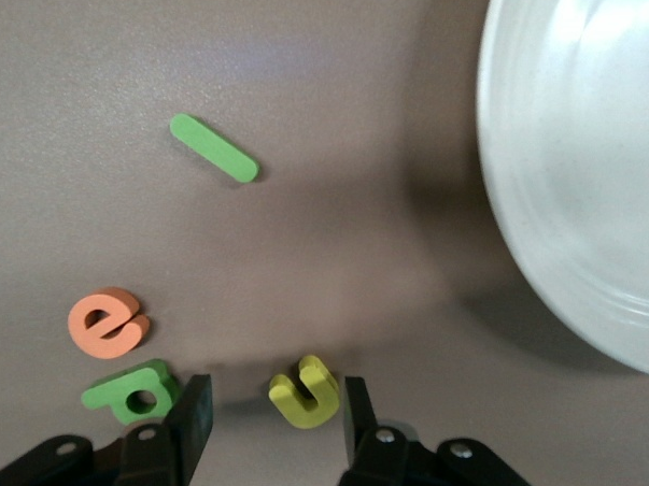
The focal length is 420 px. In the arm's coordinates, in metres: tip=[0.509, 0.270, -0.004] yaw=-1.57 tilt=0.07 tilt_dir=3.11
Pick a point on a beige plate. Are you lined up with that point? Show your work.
Beige plate: at (574, 194)
Going straight down, the gripper lands at: (279, 399)
Error right in the image ~ 0.105 m
Error up in the image ~ 0.079 m
Image right, in the arm's axes = (cos(yaw), sin(yaw)) = (cos(-1.57), sin(-1.57)) = (0.001, -1.000)
Image up, in the arm's axes = (-sin(yaw), cos(yaw)) = (1.000, 0.001)
Move = error right * image right + error up * image up = 0.105 * (0.001, -1.000) + 0.079 * (1.000, 0.001) = (0.079, -0.105) m
New position = tip + move = (0.509, 0.270) + (0.079, -0.105) = (0.588, 0.165) m
Distance to move = sqrt(0.079**2 + (-0.105)**2) = 0.131 m
Lined up (within 0.02 m)? 0.131 >= 0.02, so no
